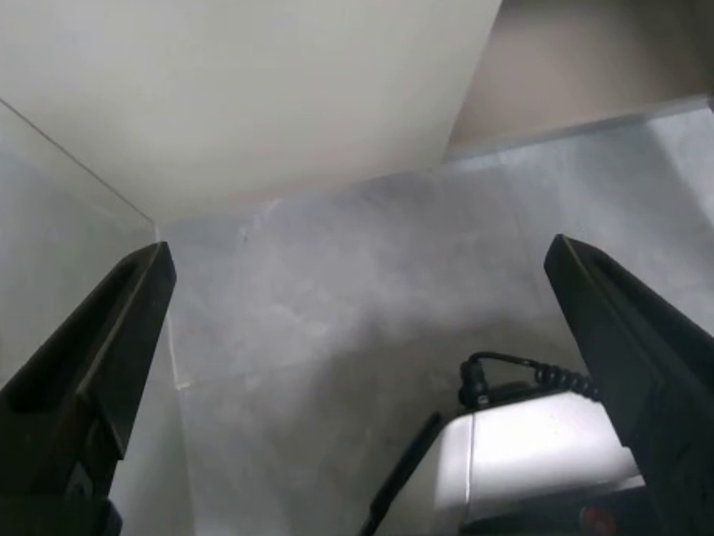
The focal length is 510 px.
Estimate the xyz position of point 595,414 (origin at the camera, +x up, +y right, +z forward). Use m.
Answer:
(-0.135, 0.219, 0.476)

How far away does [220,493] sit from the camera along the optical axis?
68.1cm

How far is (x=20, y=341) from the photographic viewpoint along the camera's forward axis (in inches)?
15.29

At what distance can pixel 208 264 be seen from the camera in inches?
29.42

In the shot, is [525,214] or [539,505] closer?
[539,505]

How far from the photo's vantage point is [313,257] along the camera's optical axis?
2.478ft

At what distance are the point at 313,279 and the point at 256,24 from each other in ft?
1.452

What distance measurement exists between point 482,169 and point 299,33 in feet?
1.575

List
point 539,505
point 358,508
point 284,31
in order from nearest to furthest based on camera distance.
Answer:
point 284,31
point 539,505
point 358,508

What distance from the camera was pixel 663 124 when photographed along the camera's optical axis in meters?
0.802

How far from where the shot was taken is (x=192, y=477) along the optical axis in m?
0.686

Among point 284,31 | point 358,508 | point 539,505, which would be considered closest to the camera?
point 284,31

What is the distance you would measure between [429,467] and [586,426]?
0.489ft

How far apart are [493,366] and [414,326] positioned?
12.3cm

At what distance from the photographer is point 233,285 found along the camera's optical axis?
29.23 inches

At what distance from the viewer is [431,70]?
1.523 ft

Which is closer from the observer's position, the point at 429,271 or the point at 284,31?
the point at 284,31

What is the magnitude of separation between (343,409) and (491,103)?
0.460 metres

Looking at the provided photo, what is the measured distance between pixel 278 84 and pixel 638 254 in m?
0.602

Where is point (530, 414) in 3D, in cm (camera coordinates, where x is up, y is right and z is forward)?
(-13.7, 16.1, 48.0)

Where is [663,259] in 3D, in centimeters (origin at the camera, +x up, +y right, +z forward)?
(1.2, 44.5, 76.2)

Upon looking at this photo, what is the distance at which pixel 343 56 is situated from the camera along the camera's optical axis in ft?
1.344

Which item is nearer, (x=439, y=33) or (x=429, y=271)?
(x=439, y=33)
